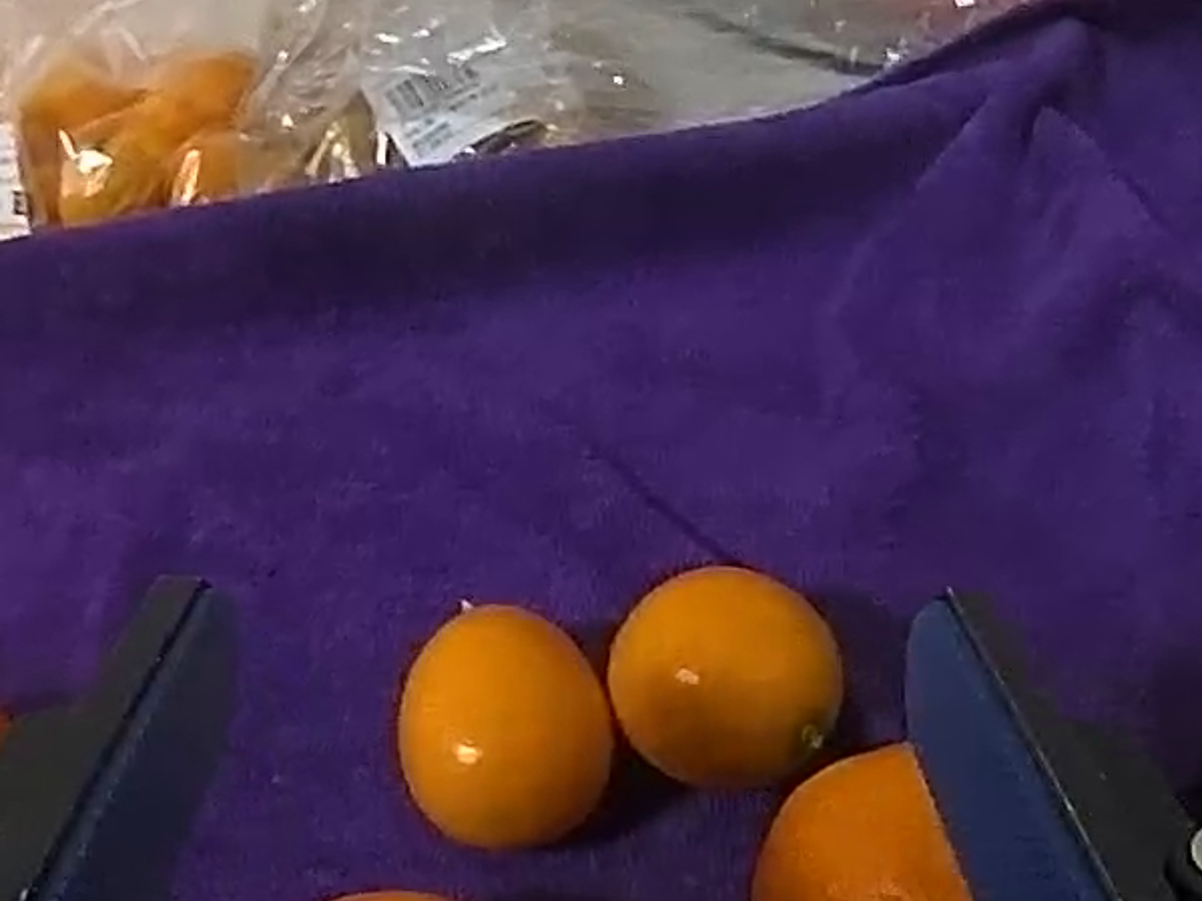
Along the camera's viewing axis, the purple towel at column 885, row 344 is 237 mm out.
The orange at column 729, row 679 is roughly 33 mm across.
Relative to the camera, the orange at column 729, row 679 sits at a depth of 164 mm.
